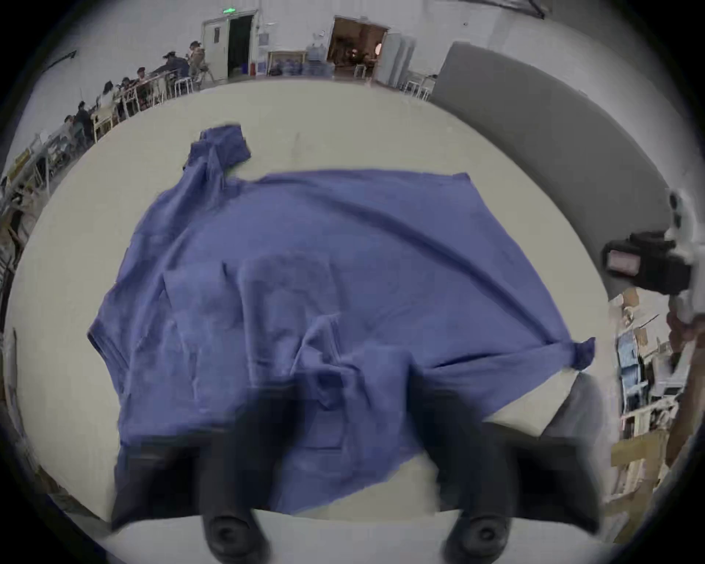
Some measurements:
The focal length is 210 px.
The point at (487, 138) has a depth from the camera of 29.7 inches.
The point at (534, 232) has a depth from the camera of 14.7 inches.
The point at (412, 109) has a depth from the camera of 26.5 inches.
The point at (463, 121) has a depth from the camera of 33.2 inches.
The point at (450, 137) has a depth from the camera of 22.2 inches.
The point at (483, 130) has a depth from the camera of 29.7 inches.
